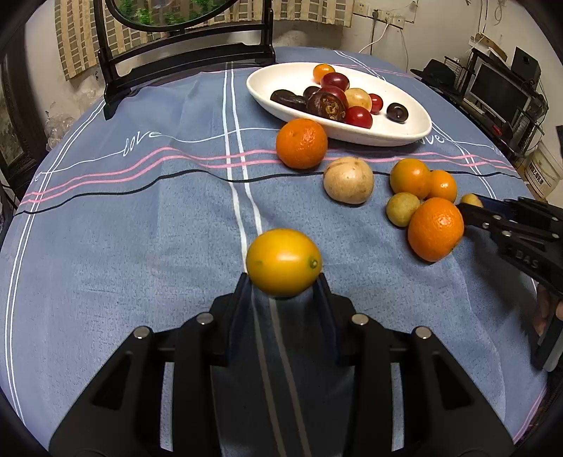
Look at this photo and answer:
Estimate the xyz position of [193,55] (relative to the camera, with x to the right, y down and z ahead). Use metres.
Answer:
(-0.178, -0.340, 0.312)

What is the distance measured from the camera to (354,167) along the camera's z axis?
0.150 meters

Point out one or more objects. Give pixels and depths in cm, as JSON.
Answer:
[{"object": "yellow-orange kumquat", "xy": [283, 261], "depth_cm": 9.9}, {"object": "blue striped tablecloth", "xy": [141, 218], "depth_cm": 14.9}]

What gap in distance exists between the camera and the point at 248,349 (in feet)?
0.339

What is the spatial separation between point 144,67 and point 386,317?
0.548 meters

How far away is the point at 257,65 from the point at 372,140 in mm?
364

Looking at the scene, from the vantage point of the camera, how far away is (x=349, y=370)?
96 millimetres

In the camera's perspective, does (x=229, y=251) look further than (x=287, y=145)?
No

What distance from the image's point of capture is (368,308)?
0.119 meters

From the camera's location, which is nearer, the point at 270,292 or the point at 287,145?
the point at 270,292

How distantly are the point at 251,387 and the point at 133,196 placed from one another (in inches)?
7.02

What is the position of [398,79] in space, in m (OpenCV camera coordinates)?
(0.270, -0.330, 0.361)

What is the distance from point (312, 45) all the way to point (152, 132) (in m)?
1.055

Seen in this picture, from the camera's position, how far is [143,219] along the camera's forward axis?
0.486 ft

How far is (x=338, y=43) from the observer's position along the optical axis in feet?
2.635

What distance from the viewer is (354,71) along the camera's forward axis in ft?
1.001

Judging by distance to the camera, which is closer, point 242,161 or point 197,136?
point 242,161

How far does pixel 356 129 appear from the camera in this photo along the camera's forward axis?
0.168m
